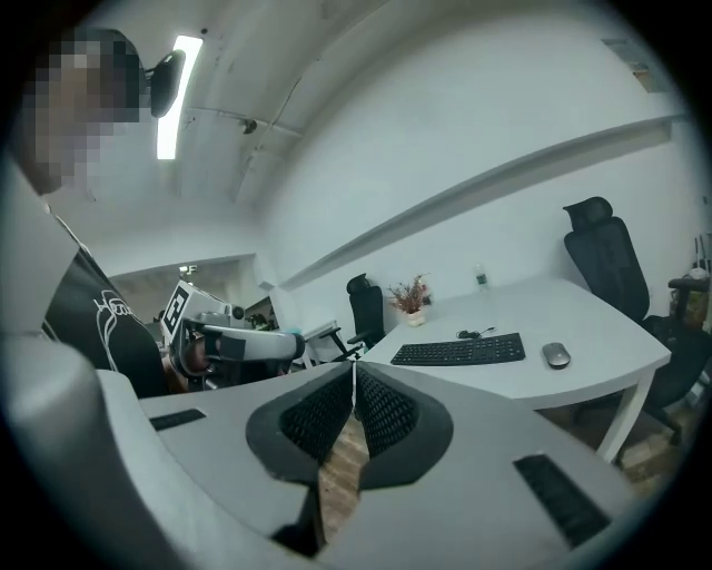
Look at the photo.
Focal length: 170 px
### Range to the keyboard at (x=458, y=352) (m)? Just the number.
0.48

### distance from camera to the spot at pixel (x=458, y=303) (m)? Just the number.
1.01

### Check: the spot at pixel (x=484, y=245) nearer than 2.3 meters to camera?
yes

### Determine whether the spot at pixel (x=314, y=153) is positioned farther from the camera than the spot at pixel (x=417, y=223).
yes

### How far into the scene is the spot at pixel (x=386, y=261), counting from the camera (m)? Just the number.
1.50

